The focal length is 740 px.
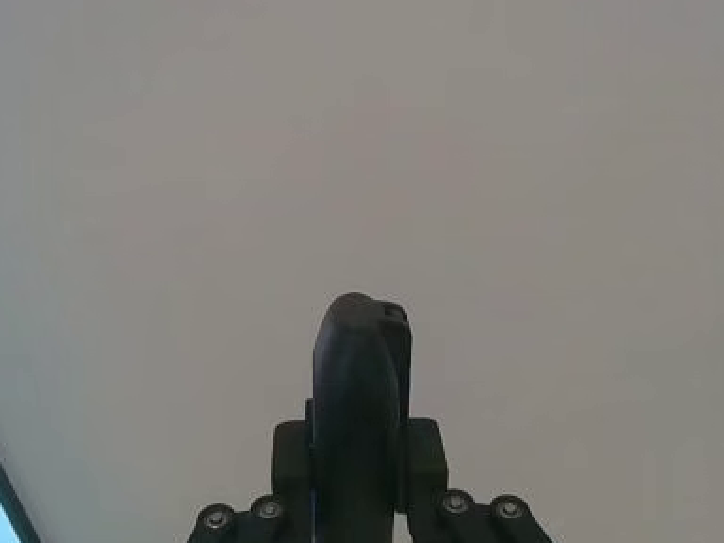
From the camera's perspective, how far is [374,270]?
569mm

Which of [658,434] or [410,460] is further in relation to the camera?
[658,434]

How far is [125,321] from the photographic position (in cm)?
72.5

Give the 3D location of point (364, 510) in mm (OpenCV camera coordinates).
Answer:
(1, 50, 154)

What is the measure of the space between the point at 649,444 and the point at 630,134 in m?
0.21

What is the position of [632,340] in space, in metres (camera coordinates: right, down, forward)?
(0.178, 0.046, 0.496)

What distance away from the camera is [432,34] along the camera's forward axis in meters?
0.50

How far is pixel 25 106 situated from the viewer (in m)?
0.69

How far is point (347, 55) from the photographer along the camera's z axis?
53.4cm

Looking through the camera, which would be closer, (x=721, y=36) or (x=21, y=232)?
(x=721, y=36)

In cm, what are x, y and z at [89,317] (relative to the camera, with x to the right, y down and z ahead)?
(-28.0, 4.8, 74.7)

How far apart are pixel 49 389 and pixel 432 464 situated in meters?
0.77

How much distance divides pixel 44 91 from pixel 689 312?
0.57m

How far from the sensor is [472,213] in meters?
0.52

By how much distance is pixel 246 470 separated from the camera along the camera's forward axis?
722mm

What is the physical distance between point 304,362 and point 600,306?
0.26 meters

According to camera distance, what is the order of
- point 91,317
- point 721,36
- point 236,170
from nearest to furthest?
1. point 721,36
2. point 236,170
3. point 91,317

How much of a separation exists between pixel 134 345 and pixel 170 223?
0.494 feet

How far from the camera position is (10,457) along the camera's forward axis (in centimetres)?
90.9

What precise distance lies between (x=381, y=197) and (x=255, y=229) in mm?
123

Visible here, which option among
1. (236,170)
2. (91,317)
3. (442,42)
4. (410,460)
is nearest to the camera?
(410,460)

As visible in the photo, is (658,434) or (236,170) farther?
(236,170)

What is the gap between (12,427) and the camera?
0.88m
